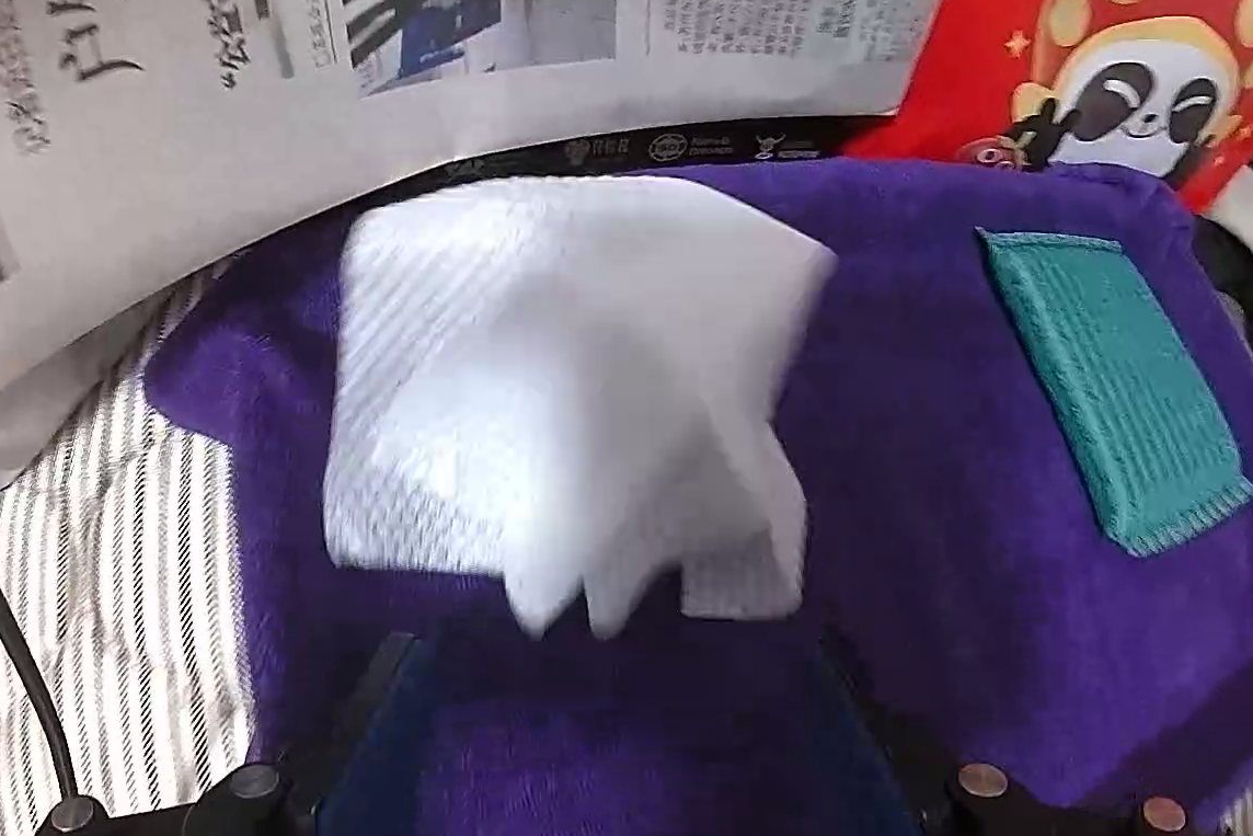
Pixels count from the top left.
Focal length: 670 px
the white tissue located at (564, 362) how wide
(A) 9.4cm (B) 4.6cm (C) 18.9cm

A

Estimate how far from the lens the white tissue located at (564, 362) is.
(A) 19.8cm (B) 13.2cm

B

